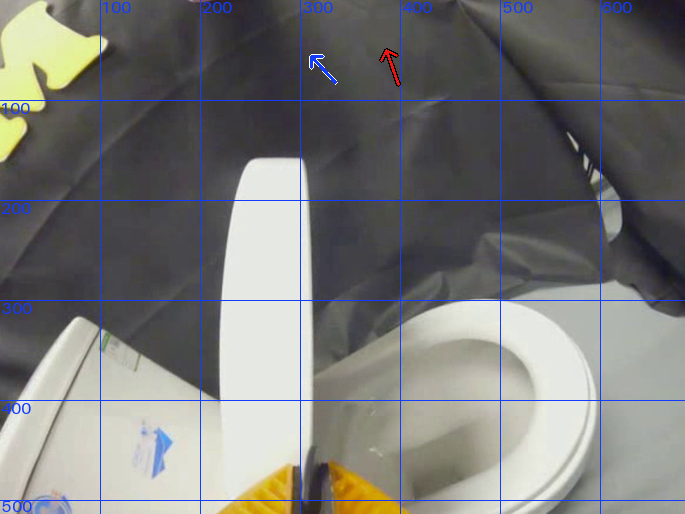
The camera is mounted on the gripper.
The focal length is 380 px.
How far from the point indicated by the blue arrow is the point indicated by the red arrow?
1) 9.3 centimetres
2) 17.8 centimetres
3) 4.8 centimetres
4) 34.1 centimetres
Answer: 2) 17.8 centimetres
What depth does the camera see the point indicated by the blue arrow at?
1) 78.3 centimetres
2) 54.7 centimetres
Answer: 1) 78.3 centimetres
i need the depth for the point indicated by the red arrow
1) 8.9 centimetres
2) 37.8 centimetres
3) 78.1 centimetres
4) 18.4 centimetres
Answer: 3) 78.1 centimetres
